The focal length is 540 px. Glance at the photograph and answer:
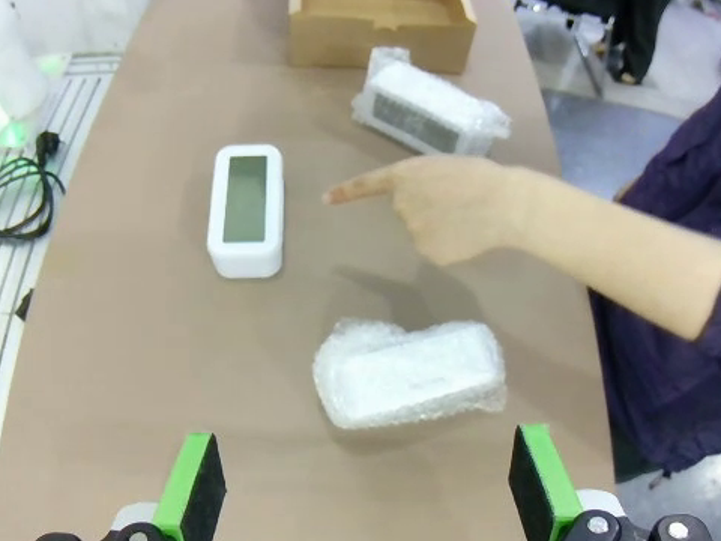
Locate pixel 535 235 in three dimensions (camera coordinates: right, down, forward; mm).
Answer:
(122, -25, 369)

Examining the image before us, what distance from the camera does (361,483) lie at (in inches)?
17.73

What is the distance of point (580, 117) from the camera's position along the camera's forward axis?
2091 millimetres

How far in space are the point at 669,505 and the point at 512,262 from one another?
1222 millimetres

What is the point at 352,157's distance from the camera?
632 millimetres

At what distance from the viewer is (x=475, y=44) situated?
2.531 feet

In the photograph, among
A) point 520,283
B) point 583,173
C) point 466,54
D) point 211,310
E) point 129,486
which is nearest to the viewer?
point 129,486

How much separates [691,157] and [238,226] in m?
0.47

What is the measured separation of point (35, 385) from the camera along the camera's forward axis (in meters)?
0.46

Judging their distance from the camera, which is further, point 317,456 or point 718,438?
point 718,438

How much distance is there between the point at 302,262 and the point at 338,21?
0.32 metres

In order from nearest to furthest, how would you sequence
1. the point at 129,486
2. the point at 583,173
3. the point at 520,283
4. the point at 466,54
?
the point at 129,486, the point at 520,283, the point at 466,54, the point at 583,173

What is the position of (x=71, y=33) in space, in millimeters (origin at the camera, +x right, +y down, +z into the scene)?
(-1103, -915, 1759)

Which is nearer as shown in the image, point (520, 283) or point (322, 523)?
point (322, 523)

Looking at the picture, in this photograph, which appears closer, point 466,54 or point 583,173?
point 466,54

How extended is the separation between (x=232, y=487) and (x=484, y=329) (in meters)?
0.25

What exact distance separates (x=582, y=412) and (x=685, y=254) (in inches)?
8.80

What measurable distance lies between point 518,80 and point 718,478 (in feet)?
4.59

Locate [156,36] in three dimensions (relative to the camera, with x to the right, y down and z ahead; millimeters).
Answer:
(-301, -349, 725)

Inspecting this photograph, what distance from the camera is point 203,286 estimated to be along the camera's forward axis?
530 millimetres

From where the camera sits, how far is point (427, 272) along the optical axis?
562mm

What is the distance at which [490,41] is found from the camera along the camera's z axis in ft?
2.57

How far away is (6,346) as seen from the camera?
0.60 metres
